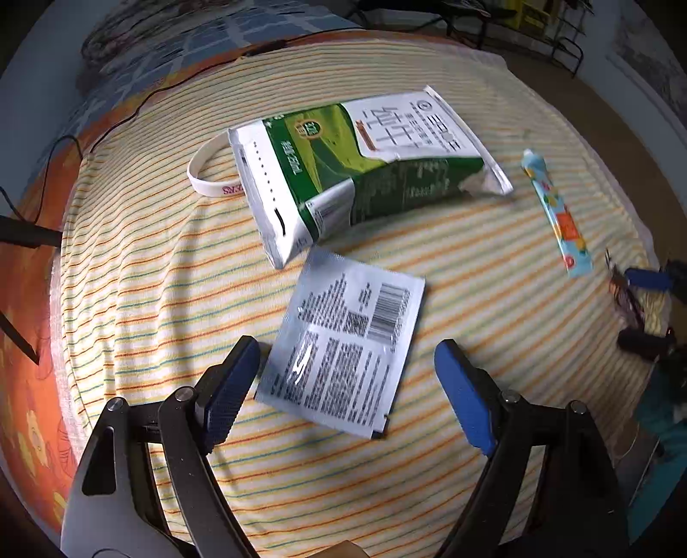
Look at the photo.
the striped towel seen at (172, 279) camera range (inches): 4.8
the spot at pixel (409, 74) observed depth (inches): 8.3
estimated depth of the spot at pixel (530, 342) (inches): 4.6
